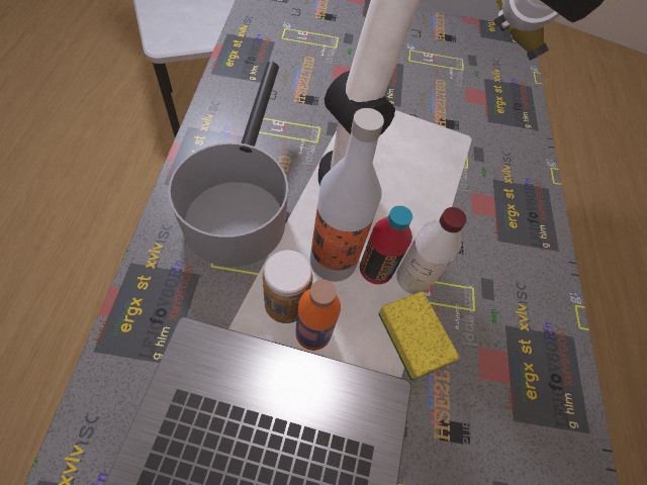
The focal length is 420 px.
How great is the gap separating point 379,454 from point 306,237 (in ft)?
1.09

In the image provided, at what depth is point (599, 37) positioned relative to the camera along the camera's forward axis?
231.8cm

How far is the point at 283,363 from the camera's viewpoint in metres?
0.57

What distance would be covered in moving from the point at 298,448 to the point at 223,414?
10.3 cm

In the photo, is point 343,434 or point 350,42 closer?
point 343,434

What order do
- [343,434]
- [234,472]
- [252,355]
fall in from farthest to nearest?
1. [252,355]
2. [343,434]
3. [234,472]

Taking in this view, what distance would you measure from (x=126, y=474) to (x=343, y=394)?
27.4 centimetres

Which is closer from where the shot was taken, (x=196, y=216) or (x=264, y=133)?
(x=196, y=216)

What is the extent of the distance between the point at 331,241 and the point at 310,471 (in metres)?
0.28

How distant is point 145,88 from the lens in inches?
70.73

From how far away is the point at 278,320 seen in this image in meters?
0.60

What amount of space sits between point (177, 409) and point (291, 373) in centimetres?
15.0

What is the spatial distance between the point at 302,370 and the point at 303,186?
32.1cm

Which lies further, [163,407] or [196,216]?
[196,216]

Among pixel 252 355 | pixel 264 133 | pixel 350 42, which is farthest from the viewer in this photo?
pixel 350 42

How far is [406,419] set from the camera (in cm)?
55.3

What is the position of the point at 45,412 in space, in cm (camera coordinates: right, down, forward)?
(-75.9, 46.6, 114.9)

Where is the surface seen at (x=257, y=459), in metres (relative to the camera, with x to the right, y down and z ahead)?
(-0.081, 0.264, 0.511)

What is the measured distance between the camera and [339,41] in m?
0.95

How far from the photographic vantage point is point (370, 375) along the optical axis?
576 mm

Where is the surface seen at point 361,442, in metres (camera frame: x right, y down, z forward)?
(0.048, 0.253, 0.533)

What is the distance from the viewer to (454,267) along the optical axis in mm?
687

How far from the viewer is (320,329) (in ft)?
1.70
